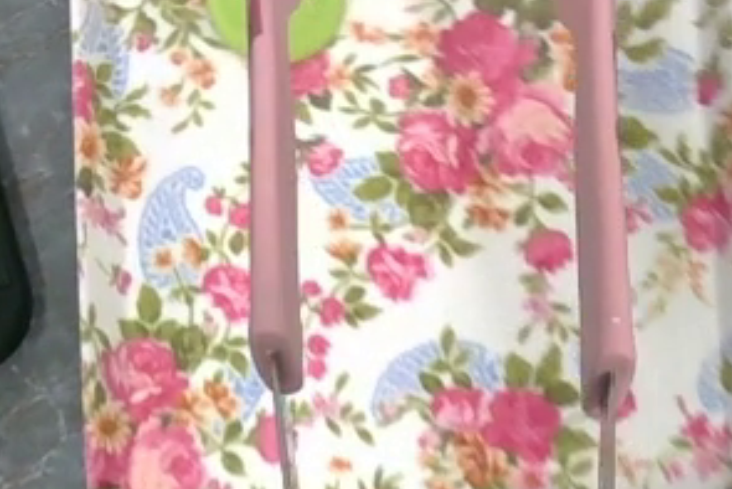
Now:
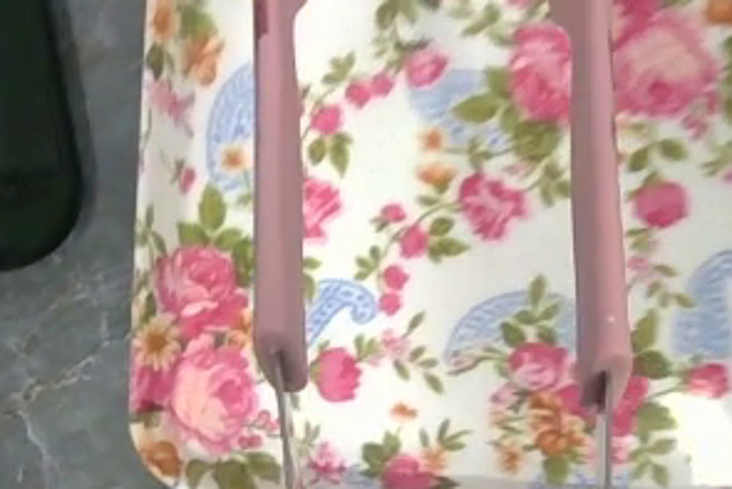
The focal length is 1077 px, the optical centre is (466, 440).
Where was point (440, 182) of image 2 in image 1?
[349, 255]
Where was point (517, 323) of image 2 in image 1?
[434, 372]
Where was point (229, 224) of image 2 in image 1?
[166, 316]
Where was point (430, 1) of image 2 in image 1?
[321, 103]
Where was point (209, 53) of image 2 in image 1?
[134, 171]
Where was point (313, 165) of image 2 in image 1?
[235, 255]
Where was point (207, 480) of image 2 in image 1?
out of view
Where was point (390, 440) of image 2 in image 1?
out of view
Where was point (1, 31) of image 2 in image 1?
out of view
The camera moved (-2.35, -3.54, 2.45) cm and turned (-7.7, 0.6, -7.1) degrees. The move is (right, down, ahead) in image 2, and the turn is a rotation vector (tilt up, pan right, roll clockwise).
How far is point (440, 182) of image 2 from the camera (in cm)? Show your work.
In image 1: (349, 255)
Lens distortion: small
Without the rotation = (349, 255) rotated by (7.7, -0.6, 7.1) degrees = (367, 87)
Disparity in y = 87 - 182 = -95 px
Pixels from centre = 87 - 440 = -353 px
Depth = (focal length * move down - pixels from centre * move ahead) / disparity = (1077 * (-3.54) - (-353) * 2.45) / (-95) = (-3812.58 - (-864.85)) / (-95) = -2947.73 / (-95) = 31.0 cm
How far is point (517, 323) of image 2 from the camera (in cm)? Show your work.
In image 1: (434, 372)
Lens distortion: small
Without the rotation = (434, 372) rotated by (7.7, -0.6, 7.1) degrees = (440, 221)
Disparity in y = 221 - 323 = -102 px
Pixels from centre = 221 - 440 = -219 px
Depth = (focal length * move down - pixels from centre * move ahead) / disparity = (1077 * (-3.54) - (-219) * 2.45) / (-102) = (-3812.58 - (-536.55)) / (-102) = -3276.03 / (-102) = 32.1 cm
